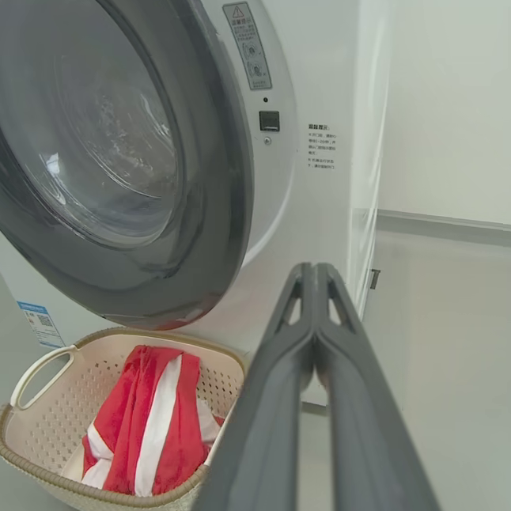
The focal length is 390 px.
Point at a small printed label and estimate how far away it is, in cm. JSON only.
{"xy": [323, 139], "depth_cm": 39.1}
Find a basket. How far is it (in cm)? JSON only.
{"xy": [38, 430], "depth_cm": 51.4}
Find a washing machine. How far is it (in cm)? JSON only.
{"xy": [66, 74], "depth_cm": 44.9}
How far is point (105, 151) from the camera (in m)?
0.50
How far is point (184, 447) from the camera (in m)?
0.50
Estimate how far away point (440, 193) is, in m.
1.03
